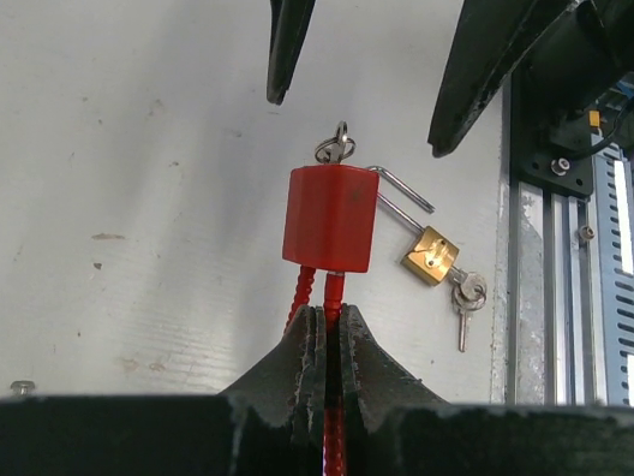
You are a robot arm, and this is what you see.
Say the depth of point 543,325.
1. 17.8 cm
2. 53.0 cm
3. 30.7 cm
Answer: 3
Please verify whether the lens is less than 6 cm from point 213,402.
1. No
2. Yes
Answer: 2
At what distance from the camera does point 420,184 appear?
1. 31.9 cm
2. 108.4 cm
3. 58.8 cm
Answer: 1
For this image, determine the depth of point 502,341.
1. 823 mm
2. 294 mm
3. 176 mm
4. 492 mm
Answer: 2
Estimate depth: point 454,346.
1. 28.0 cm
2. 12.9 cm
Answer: 1
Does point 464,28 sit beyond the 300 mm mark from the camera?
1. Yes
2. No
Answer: 2
